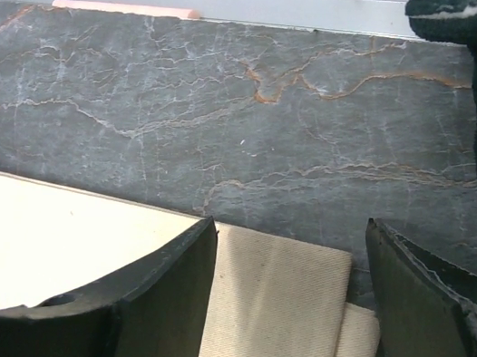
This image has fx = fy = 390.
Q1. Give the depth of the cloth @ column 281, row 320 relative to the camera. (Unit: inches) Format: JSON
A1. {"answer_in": 6.2}

